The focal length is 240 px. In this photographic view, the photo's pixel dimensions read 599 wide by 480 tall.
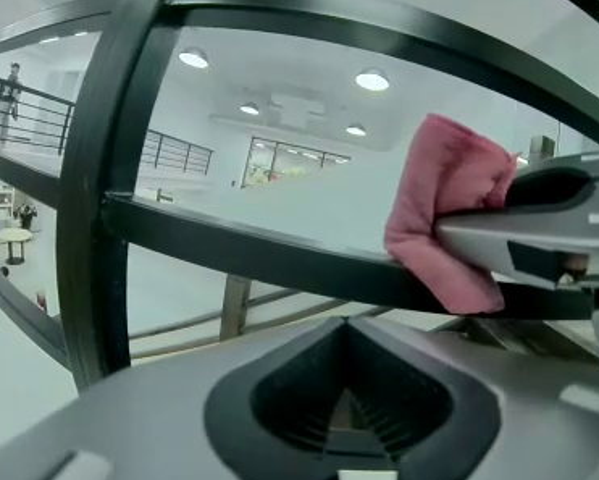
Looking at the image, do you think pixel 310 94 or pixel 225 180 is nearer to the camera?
pixel 310 94

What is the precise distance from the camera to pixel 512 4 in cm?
101.1

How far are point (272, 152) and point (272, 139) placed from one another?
0.38 meters

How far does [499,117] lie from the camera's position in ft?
6.32

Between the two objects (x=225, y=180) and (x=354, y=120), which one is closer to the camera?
(x=354, y=120)

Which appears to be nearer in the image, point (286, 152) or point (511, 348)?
point (511, 348)

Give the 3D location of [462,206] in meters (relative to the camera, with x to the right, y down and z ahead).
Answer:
(0.089, -0.017, 0.114)

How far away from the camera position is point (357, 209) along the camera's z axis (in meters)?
1.45

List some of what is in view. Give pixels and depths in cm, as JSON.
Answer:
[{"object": "cloth", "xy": [452, 207], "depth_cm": 12.0}, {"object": "rail", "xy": [238, 251], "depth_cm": 15.9}]

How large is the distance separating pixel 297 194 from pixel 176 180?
17.036ft

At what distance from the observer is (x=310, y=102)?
5.22 meters

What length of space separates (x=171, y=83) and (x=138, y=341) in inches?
202.03

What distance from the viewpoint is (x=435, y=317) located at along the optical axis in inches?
55.99

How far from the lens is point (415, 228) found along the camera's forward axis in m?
0.14

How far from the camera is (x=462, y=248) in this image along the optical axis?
11.7 centimetres

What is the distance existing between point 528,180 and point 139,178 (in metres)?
5.63

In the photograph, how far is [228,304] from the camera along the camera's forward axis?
5.210 ft

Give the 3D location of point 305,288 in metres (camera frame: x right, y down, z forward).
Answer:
(0.004, 0.032, 0.162)
